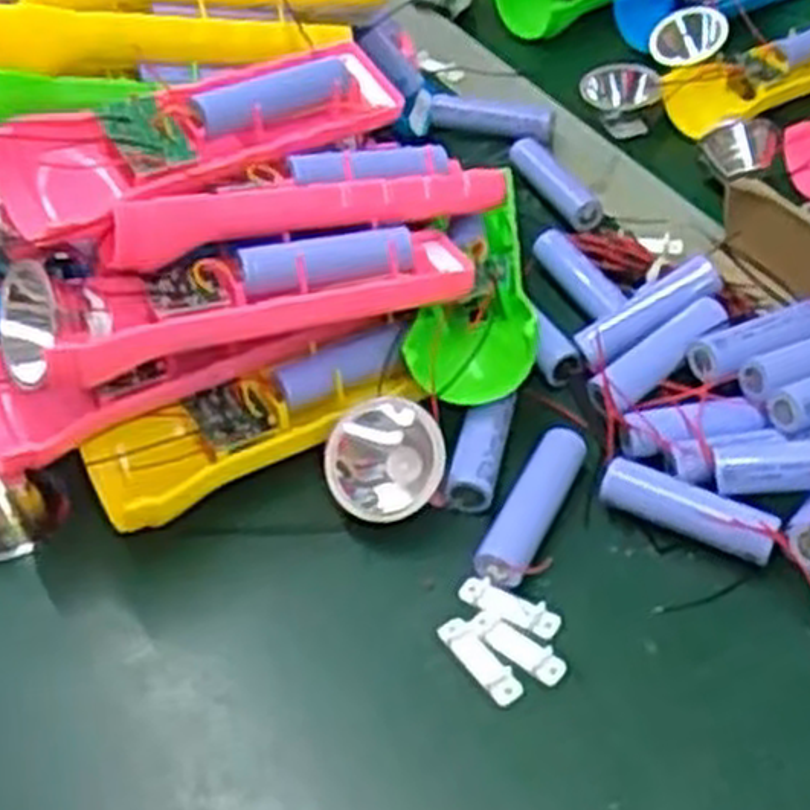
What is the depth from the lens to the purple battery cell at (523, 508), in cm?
44.5
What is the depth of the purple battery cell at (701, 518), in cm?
43.5
